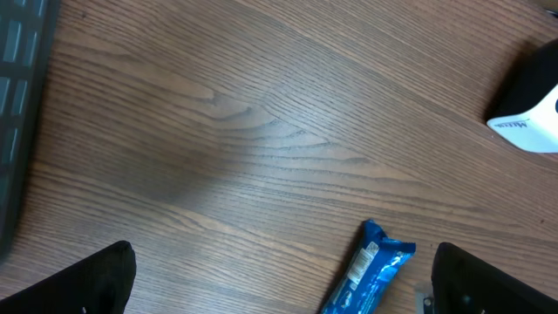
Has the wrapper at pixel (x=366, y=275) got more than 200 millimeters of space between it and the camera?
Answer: yes
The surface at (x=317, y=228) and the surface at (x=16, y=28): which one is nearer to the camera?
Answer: the surface at (x=16, y=28)
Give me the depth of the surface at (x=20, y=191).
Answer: 255 millimeters
